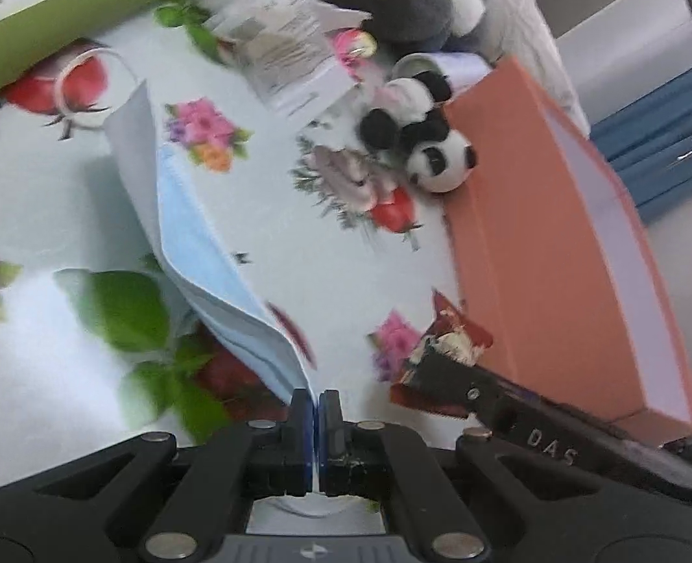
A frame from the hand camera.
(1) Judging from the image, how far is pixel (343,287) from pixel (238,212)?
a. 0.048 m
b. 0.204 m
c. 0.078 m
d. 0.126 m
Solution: c
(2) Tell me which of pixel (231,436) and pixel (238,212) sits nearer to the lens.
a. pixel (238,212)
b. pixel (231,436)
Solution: b
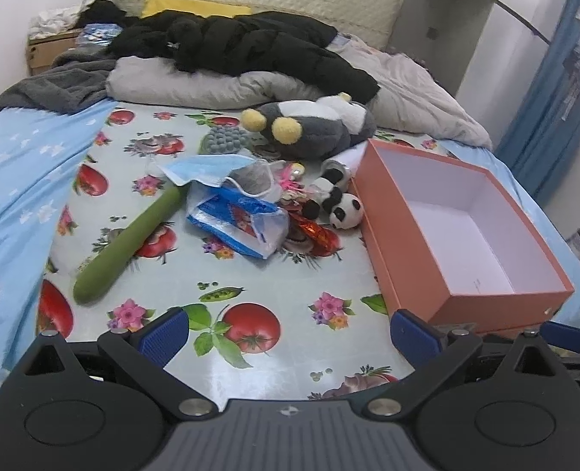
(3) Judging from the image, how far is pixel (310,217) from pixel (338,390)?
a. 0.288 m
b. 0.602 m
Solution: a
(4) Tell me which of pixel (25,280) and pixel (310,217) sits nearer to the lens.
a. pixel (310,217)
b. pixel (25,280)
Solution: b
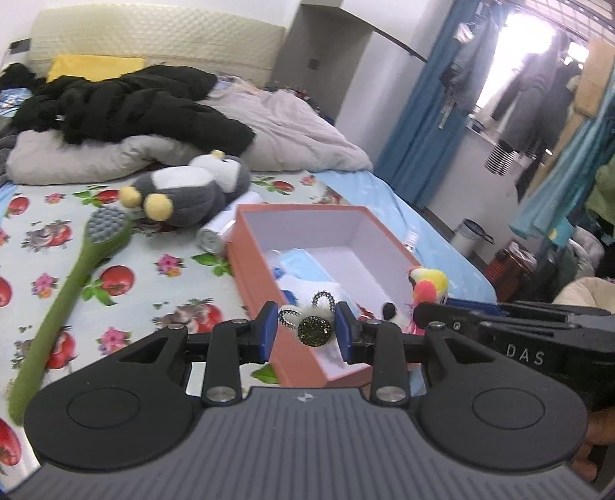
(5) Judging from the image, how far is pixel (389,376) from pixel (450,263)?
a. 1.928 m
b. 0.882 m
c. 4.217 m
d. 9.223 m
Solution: b
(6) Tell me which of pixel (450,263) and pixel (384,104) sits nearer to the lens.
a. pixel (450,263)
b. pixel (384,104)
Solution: a
